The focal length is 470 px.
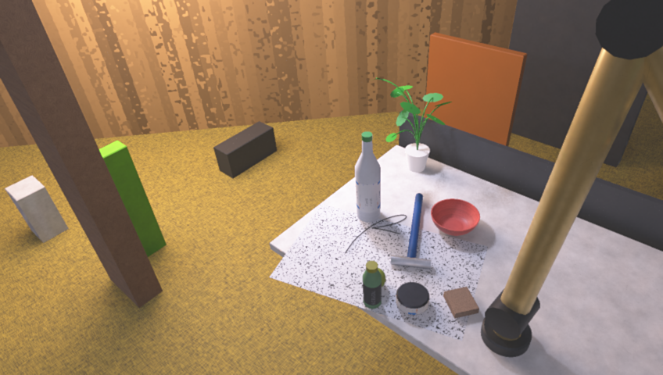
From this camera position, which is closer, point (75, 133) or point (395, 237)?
point (395, 237)

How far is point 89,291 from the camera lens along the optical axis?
2564mm

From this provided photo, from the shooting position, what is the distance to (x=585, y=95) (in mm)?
695

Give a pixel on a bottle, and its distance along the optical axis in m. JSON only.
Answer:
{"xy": [367, 182], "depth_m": 1.376}

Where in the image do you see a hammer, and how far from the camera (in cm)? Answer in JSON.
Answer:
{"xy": [413, 241], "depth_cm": 136.6}

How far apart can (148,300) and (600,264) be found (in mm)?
2108

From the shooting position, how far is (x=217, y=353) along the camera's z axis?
2.22 metres

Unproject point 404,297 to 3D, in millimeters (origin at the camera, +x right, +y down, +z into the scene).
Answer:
(186, 280, 1201)

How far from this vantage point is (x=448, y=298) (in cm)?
120.6

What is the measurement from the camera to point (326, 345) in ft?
7.26

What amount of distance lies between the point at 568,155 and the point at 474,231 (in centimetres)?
68.9

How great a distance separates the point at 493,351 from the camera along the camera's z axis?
109.8cm

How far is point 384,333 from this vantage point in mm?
2242

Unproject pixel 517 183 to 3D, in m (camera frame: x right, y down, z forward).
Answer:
(0.615, -0.012, 1.555)

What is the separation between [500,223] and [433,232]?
0.21 meters

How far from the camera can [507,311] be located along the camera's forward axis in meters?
1.02

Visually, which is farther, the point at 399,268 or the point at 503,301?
the point at 399,268

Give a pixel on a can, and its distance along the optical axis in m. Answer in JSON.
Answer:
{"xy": [412, 298], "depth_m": 1.195}

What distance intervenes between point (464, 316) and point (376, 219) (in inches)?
16.42

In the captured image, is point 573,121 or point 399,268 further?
point 399,268
